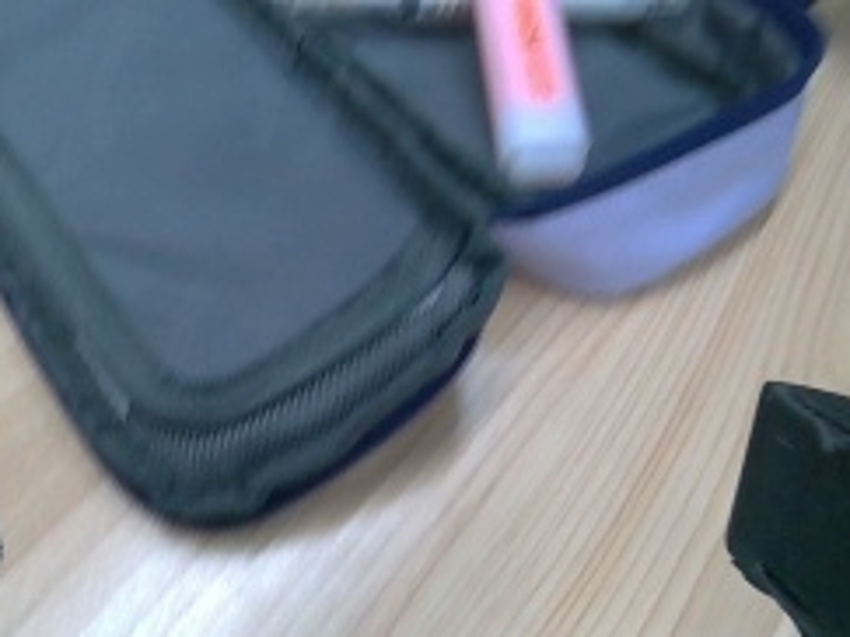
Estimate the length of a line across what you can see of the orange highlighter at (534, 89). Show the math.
Real span ≈ 2.5 cm
Edge pixels: (490, 97), (576, 83)
Span in pixels = √((576 - 490)² + (97 - 83)²) = 87 px
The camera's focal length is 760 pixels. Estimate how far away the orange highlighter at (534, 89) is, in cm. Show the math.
Depth = focal length · real span / span in pixels = 760 · 2.5 / 87 = 21.8 cm
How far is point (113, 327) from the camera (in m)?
0.185
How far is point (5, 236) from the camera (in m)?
0.201
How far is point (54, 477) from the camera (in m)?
0.181
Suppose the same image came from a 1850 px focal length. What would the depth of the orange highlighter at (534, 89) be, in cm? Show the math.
Depth = focal length · real span / span in pixels = 1850 · 2.5 / 87 = 53.2 cm
